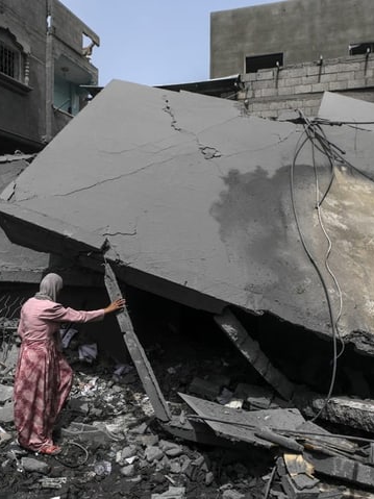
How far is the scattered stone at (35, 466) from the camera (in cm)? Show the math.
Edges: (20, 463), (50, 468)
True size ~ 23.0 cm
Size in the image = sqrt((50 - 20)**2 + (468 - 463)**2) = 30 px
Focal length ~ 470 px
Depth = focal length * true size / size in the image = 470 * 23.0 / 30 = 360.3 cm
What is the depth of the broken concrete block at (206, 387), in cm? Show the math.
Edges: (189, 383), (220, 393)
True size ~ 29.8 cm
Size in the image = sqrt((220 - 189)**2 + (393 - 383)**2) = 33 px
Depth = focal length * true size / size in the image = 470 * 29.8 / 33 = 424.4 cm
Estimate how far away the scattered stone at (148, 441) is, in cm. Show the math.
Edges: (140, 441), (158, 438)
True size ~ 15.4 cm
Size in the image = sqrt((158 - 140)**2 + (441 - 438)**2) = 18 px
Depth = focal length * true size / size in the image = 470 * 15.4 / 18 = 402.1 cm
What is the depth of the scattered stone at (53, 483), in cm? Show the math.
Edges: (39, 481), (66, 481)
True size ~ 19.7 cm
Size in the image = 66 - 39 = 27 px
Depth = focal length * true size / size in the image = 470 * 19.7 / 27 = 342.9 cm
